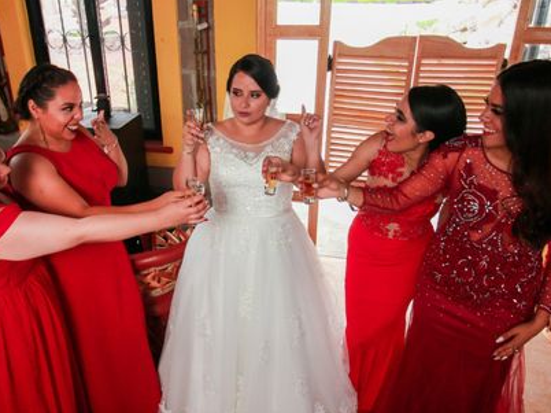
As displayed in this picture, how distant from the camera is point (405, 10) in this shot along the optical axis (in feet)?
42.2

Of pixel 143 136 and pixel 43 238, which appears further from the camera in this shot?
pixel 143 136

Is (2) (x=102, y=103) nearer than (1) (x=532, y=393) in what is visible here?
No

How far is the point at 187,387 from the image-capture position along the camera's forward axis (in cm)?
227

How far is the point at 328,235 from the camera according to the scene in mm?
4574

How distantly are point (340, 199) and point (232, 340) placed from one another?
0.79 metres

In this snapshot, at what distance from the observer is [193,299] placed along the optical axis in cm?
217

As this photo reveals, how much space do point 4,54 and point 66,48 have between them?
0.48 m

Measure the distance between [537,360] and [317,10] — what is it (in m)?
2.74

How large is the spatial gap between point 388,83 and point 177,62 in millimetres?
1657

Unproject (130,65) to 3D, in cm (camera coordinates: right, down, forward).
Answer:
(-121, -117, 398)

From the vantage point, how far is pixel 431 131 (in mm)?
2019

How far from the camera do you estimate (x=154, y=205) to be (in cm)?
171

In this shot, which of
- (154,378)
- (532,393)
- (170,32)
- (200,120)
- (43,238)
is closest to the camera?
(43,238)

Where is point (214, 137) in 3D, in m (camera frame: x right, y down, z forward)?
(-0.27, -0.30, 2.14)

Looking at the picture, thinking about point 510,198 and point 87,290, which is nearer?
point 510,198

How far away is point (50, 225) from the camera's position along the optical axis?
142 centimetres

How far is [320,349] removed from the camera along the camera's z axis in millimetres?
2266

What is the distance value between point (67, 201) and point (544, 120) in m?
1.57

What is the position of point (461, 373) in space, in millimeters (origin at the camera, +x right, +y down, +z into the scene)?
(735, 667, 1952)

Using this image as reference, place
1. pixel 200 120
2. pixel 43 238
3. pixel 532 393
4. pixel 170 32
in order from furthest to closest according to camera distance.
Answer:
pixel 170 32 → pixel 532 393 → pixel 200 120 → pixel 43 238

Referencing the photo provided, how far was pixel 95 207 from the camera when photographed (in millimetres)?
1794

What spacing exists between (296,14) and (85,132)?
214cm
